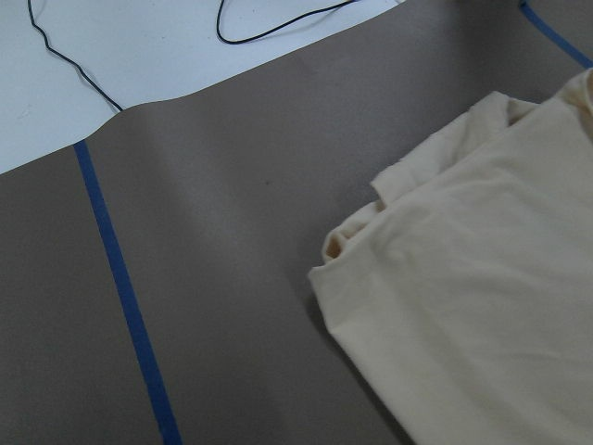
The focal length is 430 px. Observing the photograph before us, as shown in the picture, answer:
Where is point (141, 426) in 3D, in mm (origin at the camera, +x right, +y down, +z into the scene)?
(-89, 116, 247)

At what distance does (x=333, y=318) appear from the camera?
0.879 feet

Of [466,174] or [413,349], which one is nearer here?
[413,349]

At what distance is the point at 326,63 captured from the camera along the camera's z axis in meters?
0.375

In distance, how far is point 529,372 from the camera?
243mm

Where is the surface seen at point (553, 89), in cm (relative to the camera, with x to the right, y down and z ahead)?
(20.3, -10.7, 34.0)

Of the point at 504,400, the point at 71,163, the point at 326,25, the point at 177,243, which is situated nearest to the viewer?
the point at 504,400

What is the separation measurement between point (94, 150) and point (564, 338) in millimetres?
359

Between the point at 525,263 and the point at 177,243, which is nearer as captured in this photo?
the point at 525,263

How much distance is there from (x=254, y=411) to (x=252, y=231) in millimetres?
117

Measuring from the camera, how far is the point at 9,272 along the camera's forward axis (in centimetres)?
30.4

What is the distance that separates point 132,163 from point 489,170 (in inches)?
10.61

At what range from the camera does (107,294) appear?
0.289 m

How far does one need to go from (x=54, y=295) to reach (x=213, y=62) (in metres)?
0.363

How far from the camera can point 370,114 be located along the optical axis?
344 millimetres

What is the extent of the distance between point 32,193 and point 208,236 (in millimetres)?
151

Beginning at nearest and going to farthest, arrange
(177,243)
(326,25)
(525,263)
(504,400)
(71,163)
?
1. (504,400)
2. (525,263)
3. (177,243)
4. (71,163)
5. (326,25)

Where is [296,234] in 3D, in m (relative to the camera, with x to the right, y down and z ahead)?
(-0.001, 0.006, 0.298)

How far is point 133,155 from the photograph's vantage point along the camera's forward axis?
1.130 feet

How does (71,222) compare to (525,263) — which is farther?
(71,222)

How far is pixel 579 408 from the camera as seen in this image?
0.232m

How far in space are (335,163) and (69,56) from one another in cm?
45.6

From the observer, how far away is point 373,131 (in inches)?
13.21
